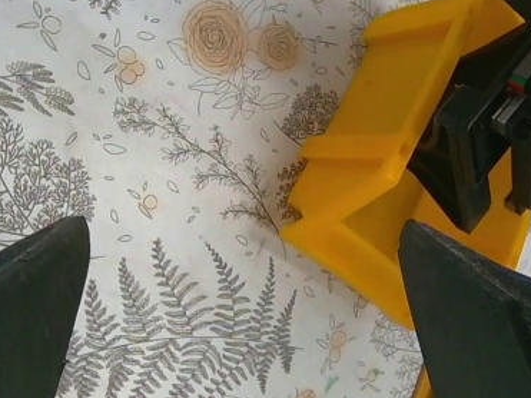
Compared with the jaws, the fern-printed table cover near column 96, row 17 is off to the left.
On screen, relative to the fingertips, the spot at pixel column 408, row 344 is lower.
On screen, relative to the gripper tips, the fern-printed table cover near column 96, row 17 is higher.
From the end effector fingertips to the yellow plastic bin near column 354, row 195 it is 13 centimetres.
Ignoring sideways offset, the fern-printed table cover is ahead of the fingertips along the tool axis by 14 centimetres.
